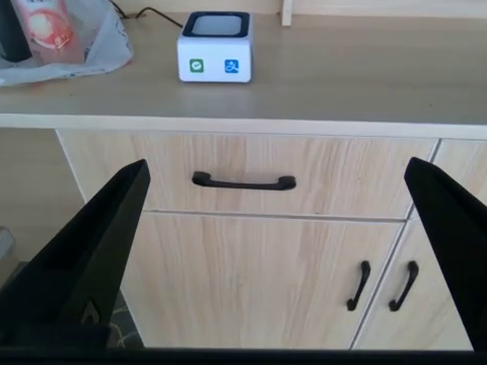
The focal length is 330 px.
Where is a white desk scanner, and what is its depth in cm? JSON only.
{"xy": [214, 41], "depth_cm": 40.6}
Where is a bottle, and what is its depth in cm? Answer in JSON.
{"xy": [50, 31], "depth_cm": 42.4}
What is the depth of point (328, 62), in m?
0.50
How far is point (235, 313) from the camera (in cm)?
65.0
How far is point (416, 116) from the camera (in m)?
0.38
